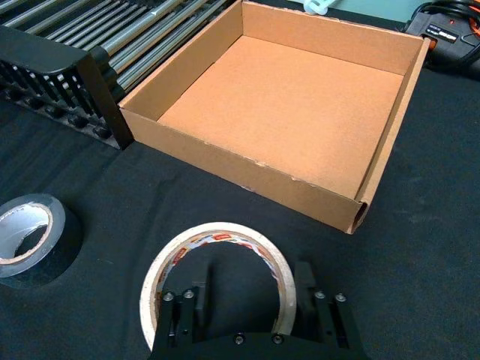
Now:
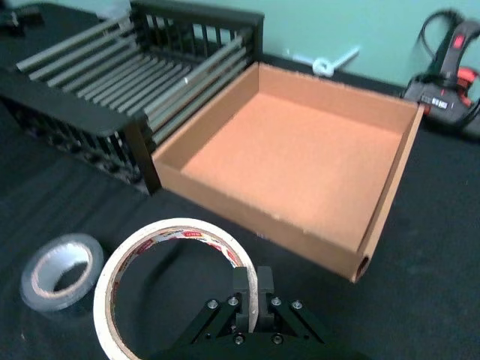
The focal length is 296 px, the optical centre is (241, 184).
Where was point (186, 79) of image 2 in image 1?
[153, 11]
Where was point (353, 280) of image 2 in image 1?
[349, 231]
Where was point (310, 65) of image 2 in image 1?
[301, 3]
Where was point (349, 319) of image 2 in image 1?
[344, 274]
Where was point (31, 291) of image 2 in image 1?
out of view
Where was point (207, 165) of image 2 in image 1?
[185, 115]
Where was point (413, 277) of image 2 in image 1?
[415, 227]
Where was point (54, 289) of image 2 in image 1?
[14, 255]
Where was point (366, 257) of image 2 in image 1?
[363, 206]
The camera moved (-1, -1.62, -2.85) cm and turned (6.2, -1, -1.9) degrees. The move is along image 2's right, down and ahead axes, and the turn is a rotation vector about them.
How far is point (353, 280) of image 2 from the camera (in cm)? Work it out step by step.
In image 1: (349, 231)
Lens distortion: small
Without the rotation = (349, 231) rotated by (-6.2, 1, 1.9) degrees = (355, 269)
Shift in y = 269 - 280 = -11 px
Pixels from centre = 269 - 184 = 85 px
Depth = (focal length × move down - pixels from centre × move ahead) / shift = (296 × (-1.62) - 85 × (-2.85)) / (-11) = (-479.52 - (-242.25)) / (-11) = -237.27 / (-11) = 21.6 cm
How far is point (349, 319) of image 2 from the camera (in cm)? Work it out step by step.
In image 1: (344, 274)
Lens distortion: small
Without the rotation = (344, 274) rotated by (-6.2, 1, 1.9) degrees = (350, 315)
Shift in y = 315 - 319 = -4 px, too small to triangulate
Depth ≈ 20.5 cm
